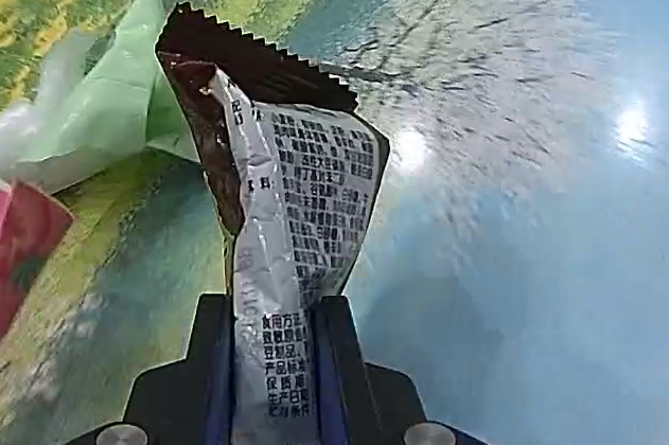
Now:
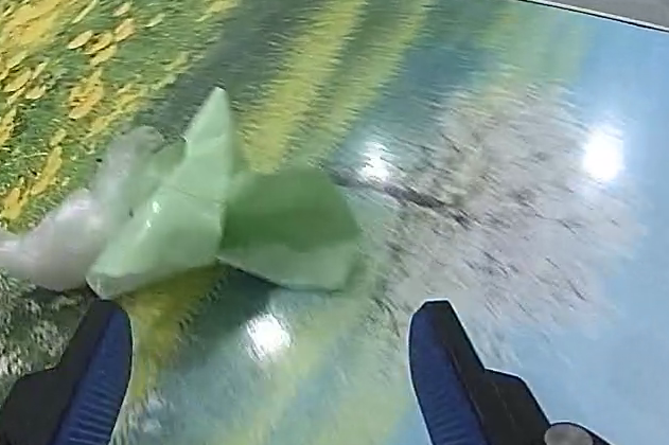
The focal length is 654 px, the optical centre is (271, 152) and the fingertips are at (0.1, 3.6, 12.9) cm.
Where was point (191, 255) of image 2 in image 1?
[117, 142]
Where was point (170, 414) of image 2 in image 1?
[104, 313]
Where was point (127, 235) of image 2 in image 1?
[54, 128]
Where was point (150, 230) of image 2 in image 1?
[74, 119]
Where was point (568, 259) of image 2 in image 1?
[530, 116]
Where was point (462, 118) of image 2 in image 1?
out of view
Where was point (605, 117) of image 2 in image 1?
out of view
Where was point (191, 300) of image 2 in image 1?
[132, 198]
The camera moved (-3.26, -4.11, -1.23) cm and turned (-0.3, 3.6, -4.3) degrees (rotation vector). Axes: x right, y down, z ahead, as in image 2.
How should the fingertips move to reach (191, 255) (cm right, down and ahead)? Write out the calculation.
In image 1: (117, 142)
Lens distortion: small
Without the rotation = (117, 142) rotated by (0.3, -3.6, 4.3) degrees = (74, 125)
Disparity in y = 125 - 255 = -130 px
Pixels from centre = 125 - 152 = -27 px
Depth = (focal length * move down - pixels from centre * move ahead) / disparity = (654 * (-4.11) - (-27) * (-1.23)) / (-130) = (-2687.94 - 33.21) / (-130) = -2721.15 / (-130) = 20.9 cm
Right of the camera = (x - centre x) * depth / focal length = (191 - 271) * 20.9 / 654 = -2.6 cm
Down from the camera = (y - centre y) * depth / focal length = (255 - 152) * 20.9 / 654 = 3.3 cm
From the fingertips = (right, down, depth) - fingertips = (-2.6, 3.3, 20.9) - (0.1, 3.6, 12.9) = (-2.7, -0.3, 8.0) cm
Is that point where the fingertips would close? no
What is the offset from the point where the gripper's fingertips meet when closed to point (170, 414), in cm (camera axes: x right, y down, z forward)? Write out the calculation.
In image 1: (104, 313)
Lens distortion: noticeable, but triangulation still works here
Without the rotation = (104, 313) rotated by (0.3, -3.6, 4.3) degrees = (48, 298)
Disparity in x = 48 - 170 = -122 px
Pixels from centre = 48 - 271 = -223 px
Depth = (focal length * move right - pixels from centre * move ahead) / disparity = (654 * (-3.26) - (-223) * (-1.23)) / (-122) = (-2132.04 - 274.29) / (-122) = -2406.33 / (-122) = 19.7 cm
Right of the camera: about -3.3 cm
Down from the camera: about 8.5 cm
From the fingertips = (right, down, depth) - fingertips = (-3.3, 8.5, 19.7) - (0.1, 3.6, 12.9) = (-3.4, 4.9, 6.8) cm
Is that point where the fingertips would close? no
